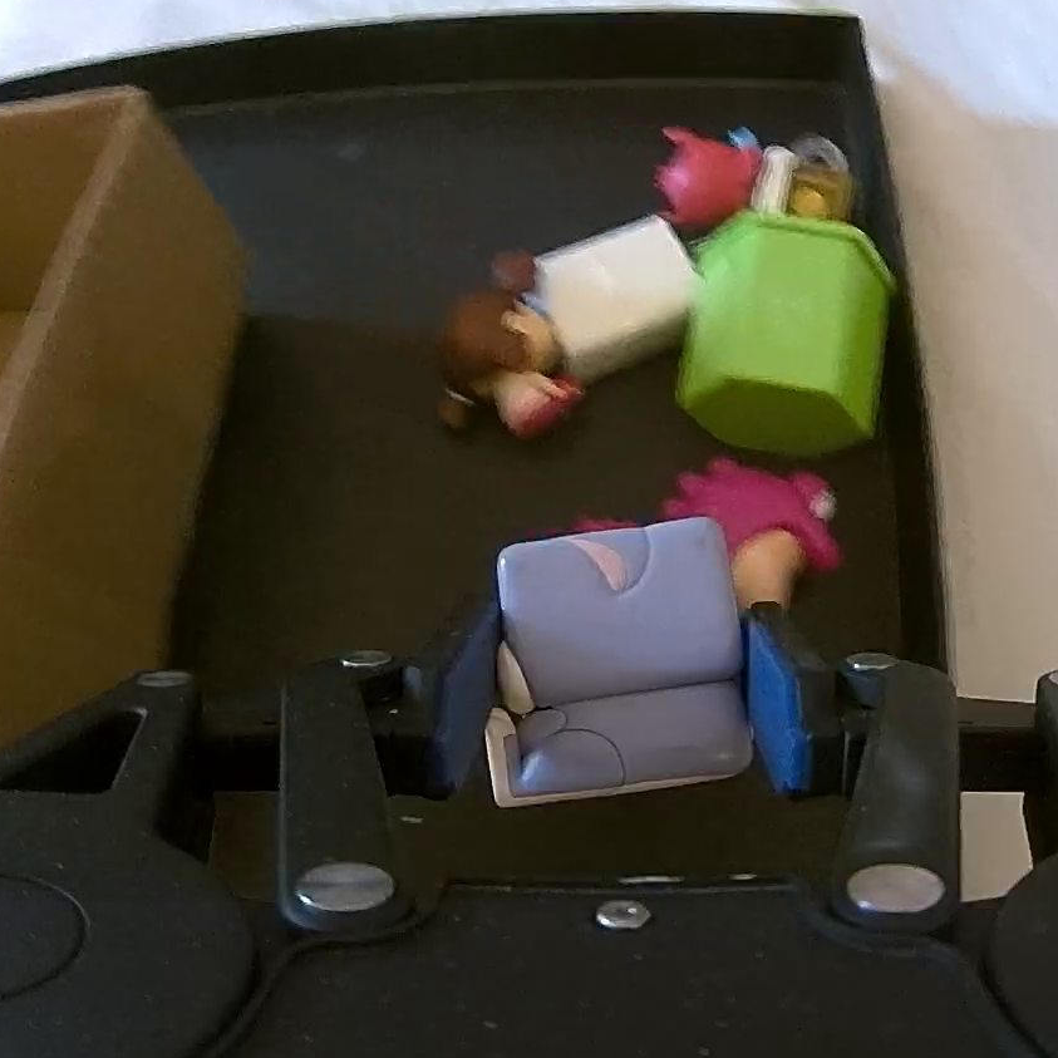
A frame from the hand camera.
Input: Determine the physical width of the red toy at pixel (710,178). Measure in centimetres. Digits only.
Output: 3.0
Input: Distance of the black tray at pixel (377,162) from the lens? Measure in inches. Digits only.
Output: 12.9
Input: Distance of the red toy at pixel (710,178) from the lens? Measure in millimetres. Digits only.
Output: 282
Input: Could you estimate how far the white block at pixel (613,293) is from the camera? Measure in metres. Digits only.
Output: 0.267
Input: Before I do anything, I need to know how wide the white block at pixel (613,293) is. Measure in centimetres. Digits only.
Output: 4.5
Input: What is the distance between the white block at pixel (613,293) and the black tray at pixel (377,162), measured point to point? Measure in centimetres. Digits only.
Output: 12.0
